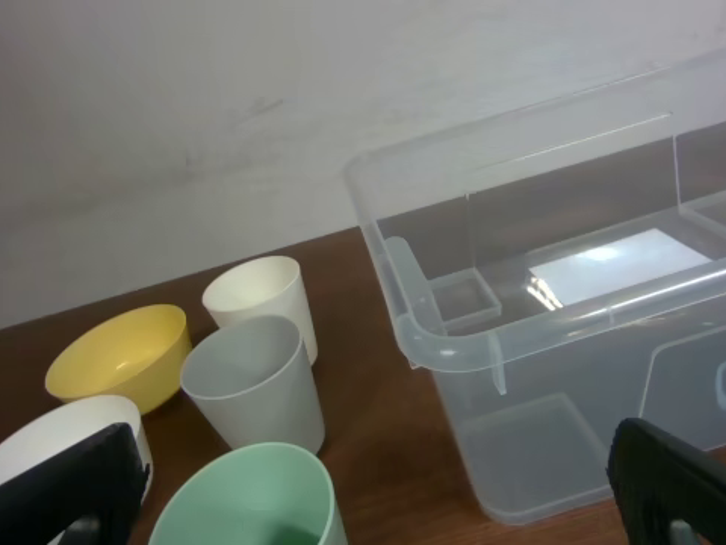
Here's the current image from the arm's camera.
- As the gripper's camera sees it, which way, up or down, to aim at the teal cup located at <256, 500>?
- Down.
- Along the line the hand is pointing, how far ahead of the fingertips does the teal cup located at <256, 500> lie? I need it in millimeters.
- 91 mm.
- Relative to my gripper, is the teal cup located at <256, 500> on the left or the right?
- Left.
